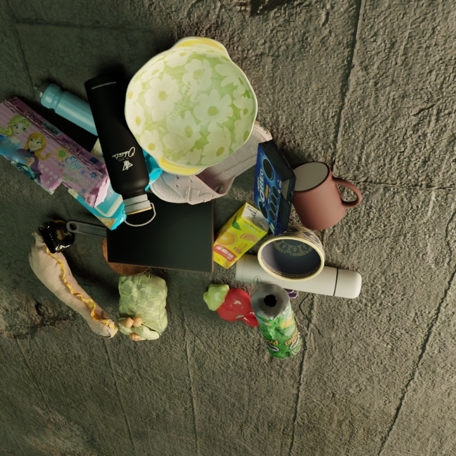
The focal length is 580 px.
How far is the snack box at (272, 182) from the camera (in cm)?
90.8
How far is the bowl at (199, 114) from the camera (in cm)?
85.4
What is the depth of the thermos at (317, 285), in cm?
107.7
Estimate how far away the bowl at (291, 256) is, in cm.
102.1
